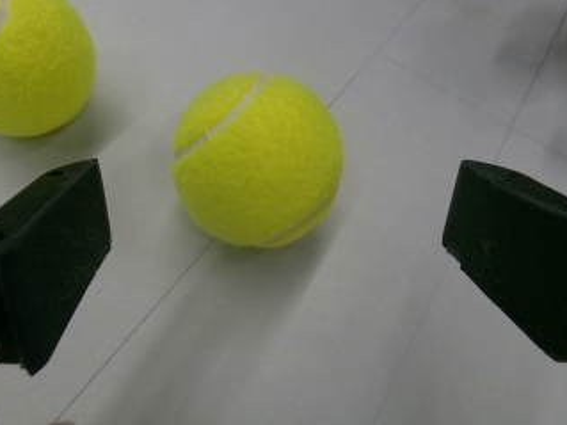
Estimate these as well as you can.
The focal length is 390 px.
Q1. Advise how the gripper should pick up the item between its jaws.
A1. Center the jaws around its middle and close them gently until the fuzzy surface is held firmly without slipping.

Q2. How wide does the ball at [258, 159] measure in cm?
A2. 5.8

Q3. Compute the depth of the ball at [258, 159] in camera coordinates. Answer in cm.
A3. 12.0

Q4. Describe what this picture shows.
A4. Two yellow-green tennis balls rest on a pale surface with thin dark lines, one of them between two dark gripper fingers and the other cut off at the upper left edge.

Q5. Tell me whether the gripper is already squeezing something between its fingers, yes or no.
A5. No, the fingers are open and not touching anything between them.

